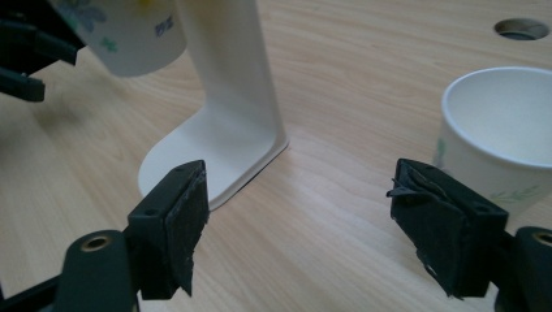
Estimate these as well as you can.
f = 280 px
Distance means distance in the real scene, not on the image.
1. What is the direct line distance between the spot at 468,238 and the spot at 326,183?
~160 millimetres.
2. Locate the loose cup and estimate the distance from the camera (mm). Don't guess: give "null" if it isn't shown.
500,130, 170 millimetres
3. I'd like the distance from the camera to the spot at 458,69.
~285 millimetres.
